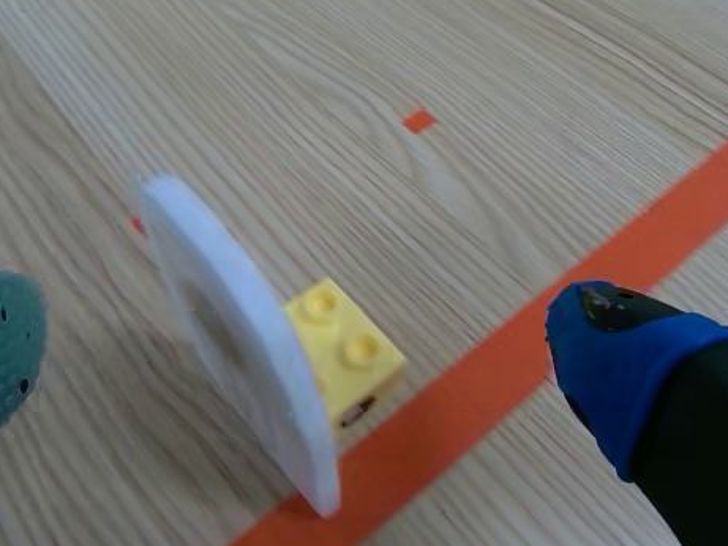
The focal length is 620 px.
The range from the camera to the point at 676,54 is 0.23 m.
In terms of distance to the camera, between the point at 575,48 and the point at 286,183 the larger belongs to the point at 575,48.
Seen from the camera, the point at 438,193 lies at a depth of 0.20 m.
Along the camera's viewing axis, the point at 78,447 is 0.16 m out.
